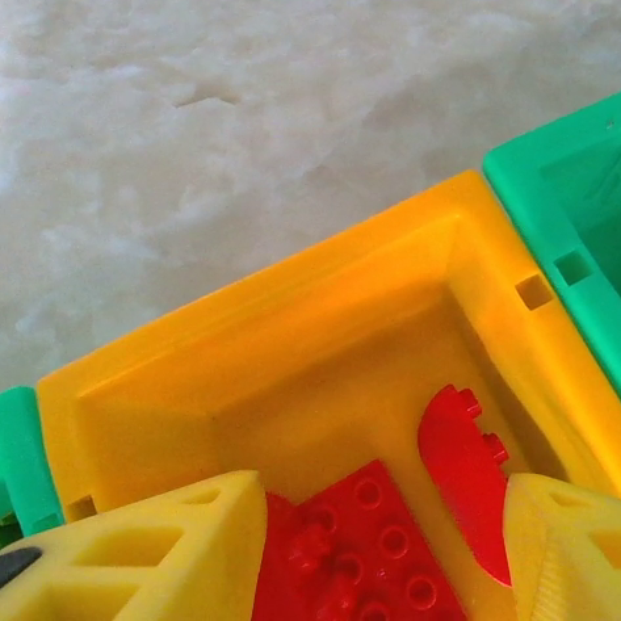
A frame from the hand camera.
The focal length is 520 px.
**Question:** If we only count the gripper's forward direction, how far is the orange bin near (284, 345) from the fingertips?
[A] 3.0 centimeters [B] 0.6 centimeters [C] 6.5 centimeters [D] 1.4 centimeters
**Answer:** [C] 6.5 centimeters

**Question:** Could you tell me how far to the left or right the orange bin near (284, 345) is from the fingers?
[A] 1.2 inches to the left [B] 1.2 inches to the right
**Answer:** [A] 1.2 inches to the left

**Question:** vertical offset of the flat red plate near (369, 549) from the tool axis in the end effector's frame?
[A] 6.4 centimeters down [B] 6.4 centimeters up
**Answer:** [A] 6.4 centimeters down

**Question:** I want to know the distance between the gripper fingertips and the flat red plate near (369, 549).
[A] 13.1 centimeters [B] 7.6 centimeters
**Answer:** [B] 7.6 centimeters

